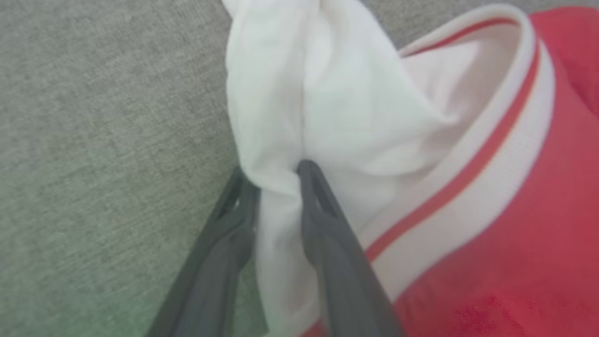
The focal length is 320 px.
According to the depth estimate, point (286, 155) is 96 millimetres from the camera.
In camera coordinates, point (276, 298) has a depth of 91 millimetres.
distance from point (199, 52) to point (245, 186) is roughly 48 millimetres
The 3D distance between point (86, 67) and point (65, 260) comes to 59 millimetres.
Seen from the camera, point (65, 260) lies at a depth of 89 millimetres.
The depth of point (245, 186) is 88 millimetres.
